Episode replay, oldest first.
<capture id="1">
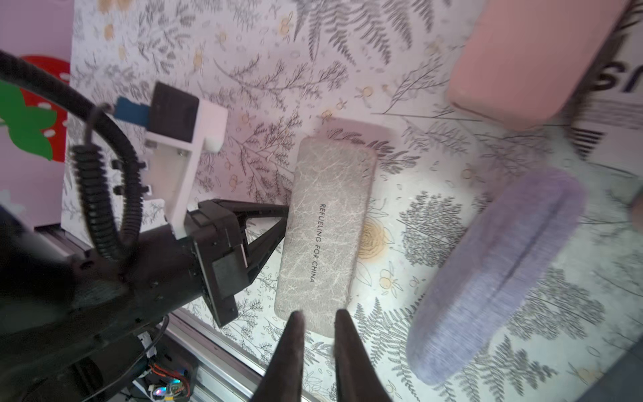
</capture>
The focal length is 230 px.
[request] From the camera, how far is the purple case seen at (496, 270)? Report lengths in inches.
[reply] 6.2
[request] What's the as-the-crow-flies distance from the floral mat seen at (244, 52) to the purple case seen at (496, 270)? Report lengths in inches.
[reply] 11.7
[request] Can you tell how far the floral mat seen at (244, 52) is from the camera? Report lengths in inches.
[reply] 9.7
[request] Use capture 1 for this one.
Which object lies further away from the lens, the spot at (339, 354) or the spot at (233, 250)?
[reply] spot at (233, 250)
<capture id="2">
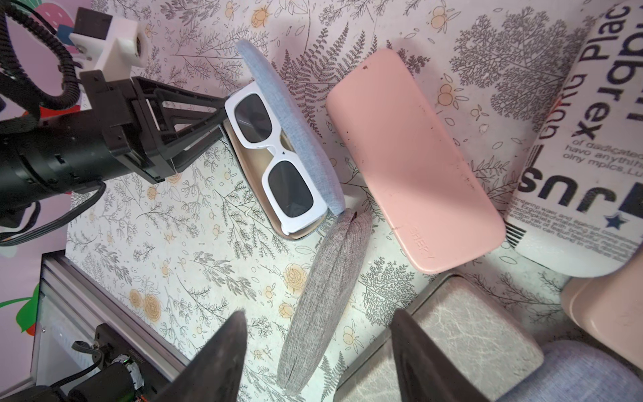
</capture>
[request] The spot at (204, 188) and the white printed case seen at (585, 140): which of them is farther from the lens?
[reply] spot at (204, 188)
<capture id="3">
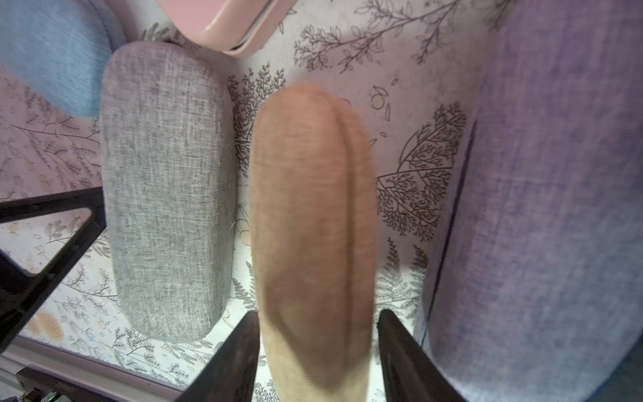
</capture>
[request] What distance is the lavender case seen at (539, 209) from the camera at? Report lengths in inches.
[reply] 2.8
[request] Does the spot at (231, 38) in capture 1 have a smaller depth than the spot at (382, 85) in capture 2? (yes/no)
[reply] No
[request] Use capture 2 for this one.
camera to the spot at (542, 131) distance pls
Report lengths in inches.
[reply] 6.1
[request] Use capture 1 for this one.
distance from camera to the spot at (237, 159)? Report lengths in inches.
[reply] 10.0
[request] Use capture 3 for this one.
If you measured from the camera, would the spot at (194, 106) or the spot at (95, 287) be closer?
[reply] spot at (194, 106)
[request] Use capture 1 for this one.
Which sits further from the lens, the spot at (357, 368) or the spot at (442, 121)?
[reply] spot at (442, 121)
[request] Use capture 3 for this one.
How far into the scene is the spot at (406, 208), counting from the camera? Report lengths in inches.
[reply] 4.7
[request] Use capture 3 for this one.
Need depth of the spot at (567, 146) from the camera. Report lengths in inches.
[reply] 2.6
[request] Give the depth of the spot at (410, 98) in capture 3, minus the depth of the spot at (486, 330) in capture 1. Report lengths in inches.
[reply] -2.2
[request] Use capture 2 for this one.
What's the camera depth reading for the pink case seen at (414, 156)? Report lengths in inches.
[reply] 6.9
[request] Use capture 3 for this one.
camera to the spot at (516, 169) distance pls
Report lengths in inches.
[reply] 2.8
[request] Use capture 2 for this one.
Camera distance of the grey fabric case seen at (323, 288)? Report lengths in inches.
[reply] 7.6
